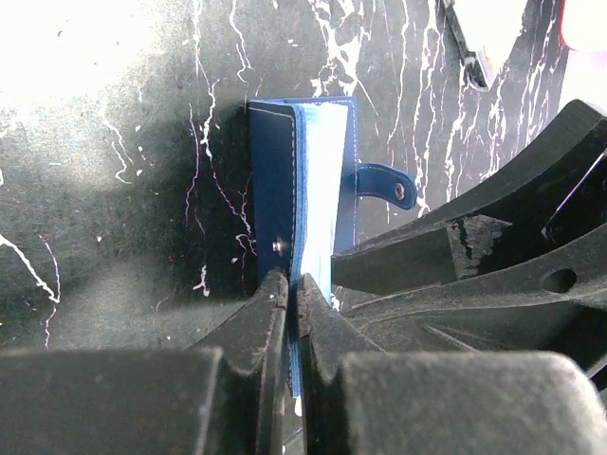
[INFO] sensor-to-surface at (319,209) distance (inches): 5.8
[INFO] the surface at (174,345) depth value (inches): 7.4
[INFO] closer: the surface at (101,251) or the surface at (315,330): surface at (315,330)
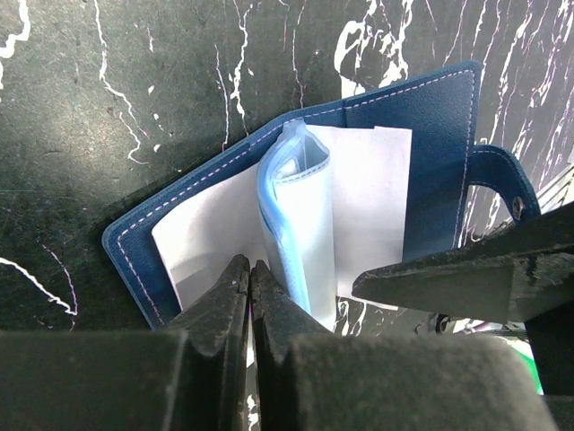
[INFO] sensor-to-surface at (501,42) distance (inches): 10.6
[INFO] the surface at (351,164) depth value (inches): 6.1
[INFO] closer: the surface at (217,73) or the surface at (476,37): surface at (217,73)
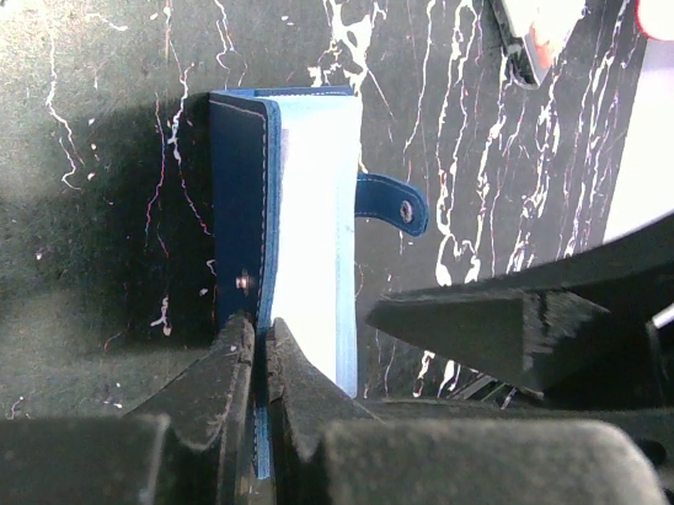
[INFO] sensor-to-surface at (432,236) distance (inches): 13.4
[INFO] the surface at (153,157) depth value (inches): 6.9
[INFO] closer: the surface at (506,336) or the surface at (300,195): surface at (300,195)
